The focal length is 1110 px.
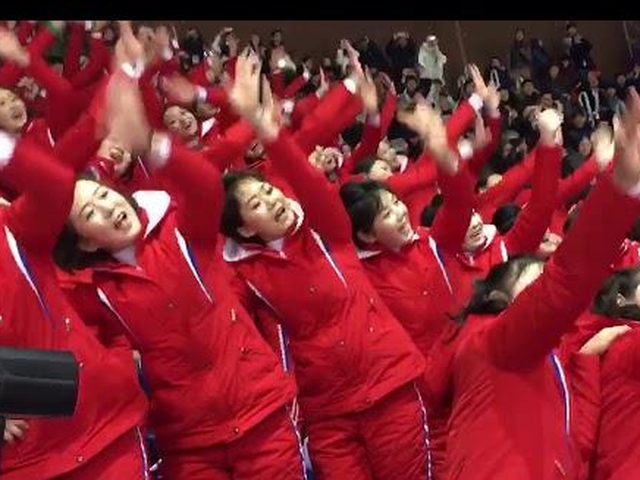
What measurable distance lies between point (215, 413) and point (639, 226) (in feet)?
10.6

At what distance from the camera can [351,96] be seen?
16.0 ft

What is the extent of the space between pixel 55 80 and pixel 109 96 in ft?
5.92

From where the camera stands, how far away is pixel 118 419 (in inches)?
119

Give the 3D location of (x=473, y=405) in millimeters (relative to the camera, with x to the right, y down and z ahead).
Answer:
(374, 404, 2683)

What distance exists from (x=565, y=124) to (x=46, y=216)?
985 centimetres

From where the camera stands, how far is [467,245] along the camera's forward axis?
14.5 ft

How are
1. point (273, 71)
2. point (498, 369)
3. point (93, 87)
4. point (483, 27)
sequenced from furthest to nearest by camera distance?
1. point (483, 27)
2. point (273, 71)
3. point (93, 87)
4. point (498, 369)

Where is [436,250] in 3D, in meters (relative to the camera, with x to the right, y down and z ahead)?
(0.45, 0.04, 4.26)

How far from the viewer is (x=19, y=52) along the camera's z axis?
4767mm

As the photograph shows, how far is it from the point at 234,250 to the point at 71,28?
11.6 ft

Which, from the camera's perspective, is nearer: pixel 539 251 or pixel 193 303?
pixel 193 303

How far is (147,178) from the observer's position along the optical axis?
4651 millimetres

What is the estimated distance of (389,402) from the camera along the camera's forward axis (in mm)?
3725

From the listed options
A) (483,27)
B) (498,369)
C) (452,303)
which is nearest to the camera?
(498,369)

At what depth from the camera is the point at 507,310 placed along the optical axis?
8.47ft

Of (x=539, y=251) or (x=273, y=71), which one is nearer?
(x=539, y=251)

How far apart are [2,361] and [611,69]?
15.5 m

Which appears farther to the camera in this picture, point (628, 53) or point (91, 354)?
point (628, 53)

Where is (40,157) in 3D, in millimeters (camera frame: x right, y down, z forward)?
(-717, -211, 2851)

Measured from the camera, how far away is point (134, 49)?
373 centimetres

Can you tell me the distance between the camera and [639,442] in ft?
9.16

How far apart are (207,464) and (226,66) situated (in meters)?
4.19
